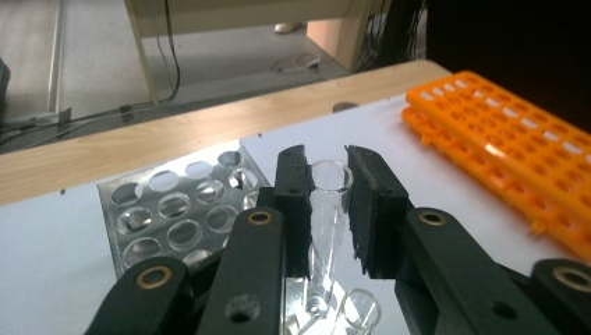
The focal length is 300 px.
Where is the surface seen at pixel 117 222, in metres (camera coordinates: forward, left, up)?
(0.179, 0.105, -0.033)

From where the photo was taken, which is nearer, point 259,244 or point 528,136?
point 259,244

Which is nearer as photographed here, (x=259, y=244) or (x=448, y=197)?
(x=259, y=244)

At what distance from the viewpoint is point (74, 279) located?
0.224m

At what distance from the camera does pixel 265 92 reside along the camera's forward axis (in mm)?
1685

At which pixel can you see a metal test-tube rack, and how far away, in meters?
[174, 203], 0.190 meters

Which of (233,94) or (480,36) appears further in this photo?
(233,94)

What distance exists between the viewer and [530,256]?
268 millimetres

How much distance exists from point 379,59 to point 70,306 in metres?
1.541

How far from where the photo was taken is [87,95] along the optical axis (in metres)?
1.531

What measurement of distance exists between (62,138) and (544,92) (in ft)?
6.012

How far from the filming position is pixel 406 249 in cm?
7.6

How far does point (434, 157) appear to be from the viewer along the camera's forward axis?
352mm

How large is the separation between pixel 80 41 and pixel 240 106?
2.142 m

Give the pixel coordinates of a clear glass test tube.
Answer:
(326,224)

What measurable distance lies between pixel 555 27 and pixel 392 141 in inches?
35.39

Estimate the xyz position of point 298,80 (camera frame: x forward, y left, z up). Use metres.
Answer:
(1.816, -0.022, 0.524)

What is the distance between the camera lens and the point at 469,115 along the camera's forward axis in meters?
0.331

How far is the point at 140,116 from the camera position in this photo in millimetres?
1448
